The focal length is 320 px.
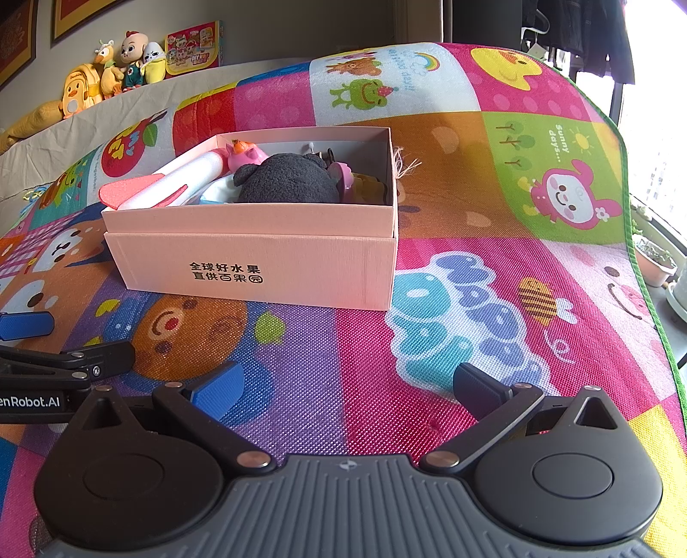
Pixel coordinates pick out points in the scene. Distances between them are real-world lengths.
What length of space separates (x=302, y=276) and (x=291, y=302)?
25 millimetres

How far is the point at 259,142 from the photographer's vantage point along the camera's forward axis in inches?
12.20

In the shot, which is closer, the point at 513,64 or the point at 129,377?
the point at 129,377

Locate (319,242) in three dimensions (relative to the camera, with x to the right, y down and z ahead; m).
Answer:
(-0.014, -0.024, 0.161)

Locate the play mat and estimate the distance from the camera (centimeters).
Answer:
[493, 206], 31.9 centimeters

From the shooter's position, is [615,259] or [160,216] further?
[615,259]

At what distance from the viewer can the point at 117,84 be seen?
913mm

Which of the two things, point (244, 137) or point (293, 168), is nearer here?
point (293, 168)

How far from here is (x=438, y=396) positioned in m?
0.147

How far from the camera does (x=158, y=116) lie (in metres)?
0.373

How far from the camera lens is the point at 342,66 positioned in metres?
0.343

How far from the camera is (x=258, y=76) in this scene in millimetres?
363

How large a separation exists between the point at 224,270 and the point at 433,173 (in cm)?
25.9

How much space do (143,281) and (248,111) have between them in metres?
0.262

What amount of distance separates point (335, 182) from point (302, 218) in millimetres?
74

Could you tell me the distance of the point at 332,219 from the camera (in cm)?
15.4

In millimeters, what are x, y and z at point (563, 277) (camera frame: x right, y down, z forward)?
(181, -10, 227)

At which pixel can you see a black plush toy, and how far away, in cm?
[287, 181], 19.8 cm

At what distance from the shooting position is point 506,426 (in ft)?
0.208

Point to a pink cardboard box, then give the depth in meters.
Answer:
[266,266], 0.179 meters
